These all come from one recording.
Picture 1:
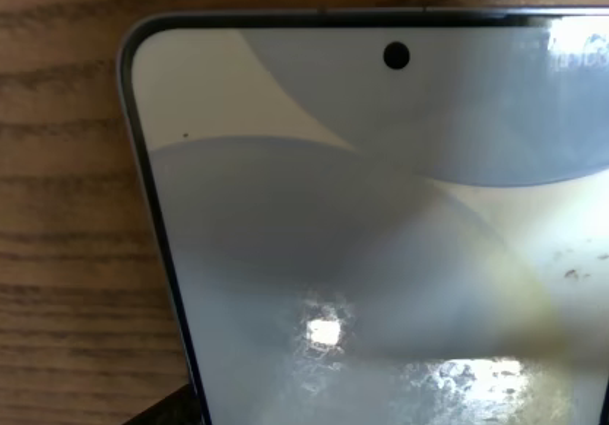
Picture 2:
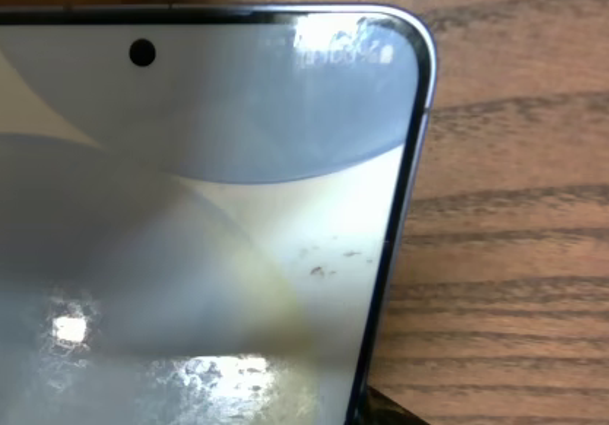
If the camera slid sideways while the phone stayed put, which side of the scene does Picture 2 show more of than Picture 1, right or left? Right.
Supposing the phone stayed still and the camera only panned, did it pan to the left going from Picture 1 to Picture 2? No.
